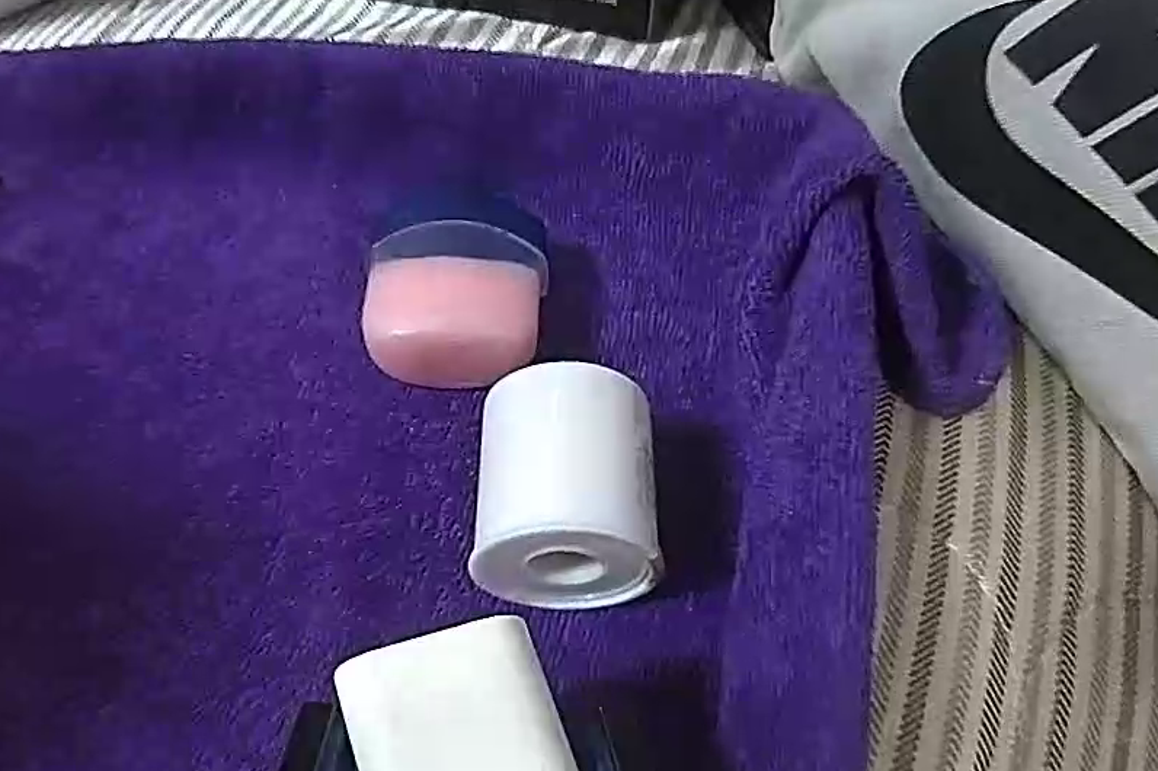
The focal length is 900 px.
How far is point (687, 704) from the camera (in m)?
0.14
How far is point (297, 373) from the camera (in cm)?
17.7
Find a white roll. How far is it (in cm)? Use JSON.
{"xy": [566, 483], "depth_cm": 13.0}
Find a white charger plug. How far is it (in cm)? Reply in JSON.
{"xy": [457, 760], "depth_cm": 10.3}
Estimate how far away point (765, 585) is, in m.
0.13
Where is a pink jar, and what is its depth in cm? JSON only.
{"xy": [457, 301], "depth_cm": 16.2}
